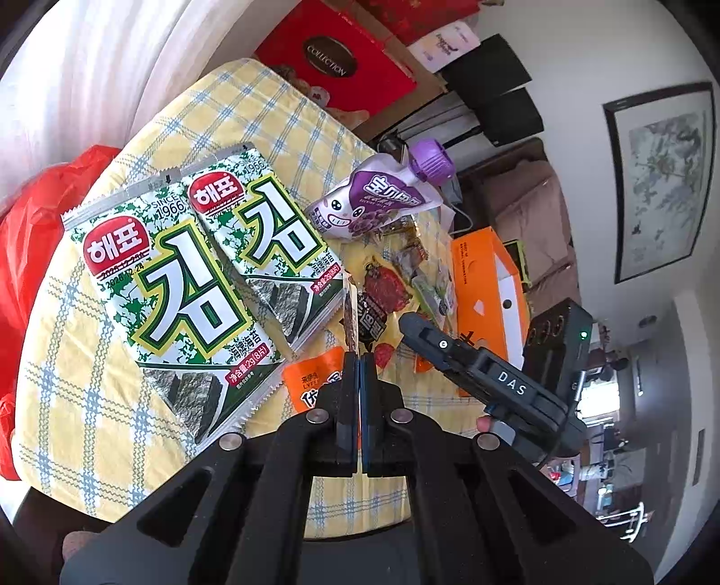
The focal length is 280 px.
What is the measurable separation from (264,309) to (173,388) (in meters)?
0.068

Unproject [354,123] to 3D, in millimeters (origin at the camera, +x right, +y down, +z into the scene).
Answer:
(-5, -363, 529)

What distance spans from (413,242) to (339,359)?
0.157 metres

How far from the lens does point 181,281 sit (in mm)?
120

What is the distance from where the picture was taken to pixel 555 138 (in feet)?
2.733

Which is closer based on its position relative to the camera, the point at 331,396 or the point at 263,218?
the point at 331,396

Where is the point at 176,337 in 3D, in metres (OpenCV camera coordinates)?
(-0.087, 0.023, 0.112)

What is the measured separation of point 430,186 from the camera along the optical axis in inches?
7.18

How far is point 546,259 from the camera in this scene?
1108 mm

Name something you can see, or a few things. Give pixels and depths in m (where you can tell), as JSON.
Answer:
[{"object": "purple spouted pouch", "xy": [374, 203], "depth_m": 0.191}, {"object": "yellow meat snack pack", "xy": [351, 315]}, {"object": "yellow checked tablecloth", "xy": [90, 405]}, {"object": "red bag", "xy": [27, 252]}]

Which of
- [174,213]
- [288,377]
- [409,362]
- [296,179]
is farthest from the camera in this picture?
[409,362]

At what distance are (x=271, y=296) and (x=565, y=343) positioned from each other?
20.1 cm

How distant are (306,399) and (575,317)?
0.201 meters

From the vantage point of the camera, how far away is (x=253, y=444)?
6.8cm

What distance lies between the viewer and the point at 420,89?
508mm

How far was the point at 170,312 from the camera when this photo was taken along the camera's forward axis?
11.2cm

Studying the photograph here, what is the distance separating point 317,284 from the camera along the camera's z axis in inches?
7.31

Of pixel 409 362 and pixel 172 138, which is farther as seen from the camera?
pixel 409 362
